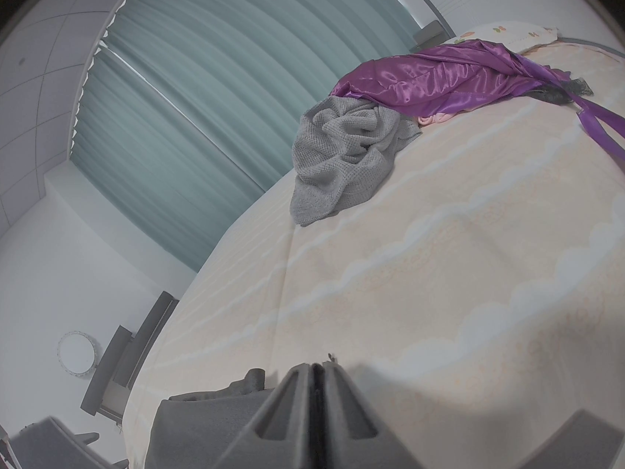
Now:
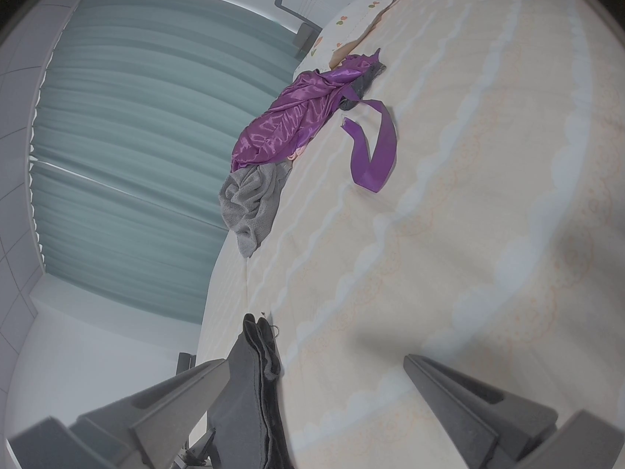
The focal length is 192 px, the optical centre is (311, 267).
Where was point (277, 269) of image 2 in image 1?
[408, 276]
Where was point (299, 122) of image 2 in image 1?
[458, 83]
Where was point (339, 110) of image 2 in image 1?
[529, 98]
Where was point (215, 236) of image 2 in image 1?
[248, 194]
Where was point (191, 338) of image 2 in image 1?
[183, 282]
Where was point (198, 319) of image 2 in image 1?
[196, 266]
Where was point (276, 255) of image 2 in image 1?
[402, 243]
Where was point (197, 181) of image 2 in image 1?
[257, 129]
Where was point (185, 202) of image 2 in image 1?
[235, 145]
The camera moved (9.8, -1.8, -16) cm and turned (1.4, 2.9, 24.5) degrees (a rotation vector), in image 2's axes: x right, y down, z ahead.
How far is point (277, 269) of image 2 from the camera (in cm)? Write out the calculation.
In image 1: (408, 276)
Lens distortion: small
With the camera's turn undone = (408, 276) rotated by (-1.4, -2.9, -24.5) degrees = (392, 242)
Parallax in x = 392 - 277 = 115 px
Pixels from centre = 392 - 311 = 81 px
Depth = (focal length * move right - pixels from centre * move ahead) / parallax = (192 * 9.8 - 81 * (-16)) / 115 = (1881.6 - (-1296)) / 115 = 3177.6 / 115 = 27.6 cm
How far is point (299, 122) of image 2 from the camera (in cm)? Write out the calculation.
In image 1: (458, 83)
Lens distortion: too large to triangulate
Depth by eye ~ 33.0 cm
